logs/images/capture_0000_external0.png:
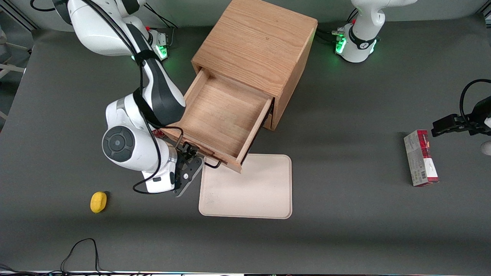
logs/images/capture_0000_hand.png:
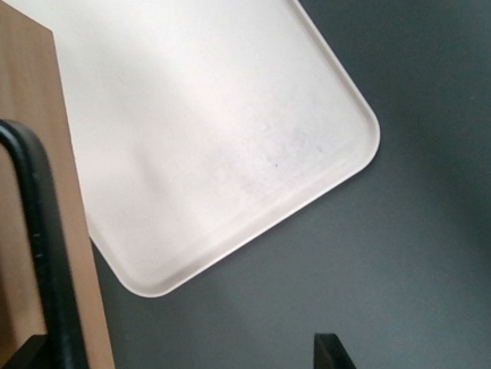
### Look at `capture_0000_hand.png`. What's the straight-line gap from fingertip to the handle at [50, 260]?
5.4 centimetres.

